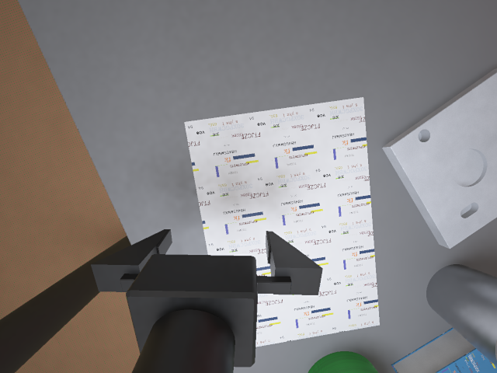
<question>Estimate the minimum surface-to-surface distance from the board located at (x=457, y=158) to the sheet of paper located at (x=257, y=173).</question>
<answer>approximately 0.7 in</answer>
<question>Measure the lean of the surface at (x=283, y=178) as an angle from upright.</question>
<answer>approximately 90 deg</answer>
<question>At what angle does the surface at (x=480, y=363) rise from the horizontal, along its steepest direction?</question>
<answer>approximately 0 deg</answer>
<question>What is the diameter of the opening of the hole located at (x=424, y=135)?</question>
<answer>approximately 0.6 in</answer>
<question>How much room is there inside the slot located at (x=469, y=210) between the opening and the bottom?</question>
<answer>approximately 0.3 in</answer>
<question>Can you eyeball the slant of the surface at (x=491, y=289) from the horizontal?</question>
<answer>approximately 85 deg</answer>
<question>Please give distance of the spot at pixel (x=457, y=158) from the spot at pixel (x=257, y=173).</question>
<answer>approximately 9.4 in</answer>
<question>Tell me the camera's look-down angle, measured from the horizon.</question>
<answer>approximately 83 deg</answer>
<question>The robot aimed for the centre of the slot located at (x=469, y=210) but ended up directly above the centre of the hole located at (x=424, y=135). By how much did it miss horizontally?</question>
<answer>approximately 4.4 in</answer>
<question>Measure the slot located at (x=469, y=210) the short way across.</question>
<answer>approximately 0.5 in</answer>
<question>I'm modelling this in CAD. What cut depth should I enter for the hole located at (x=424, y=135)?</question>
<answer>approximately 0.5 in</answer>
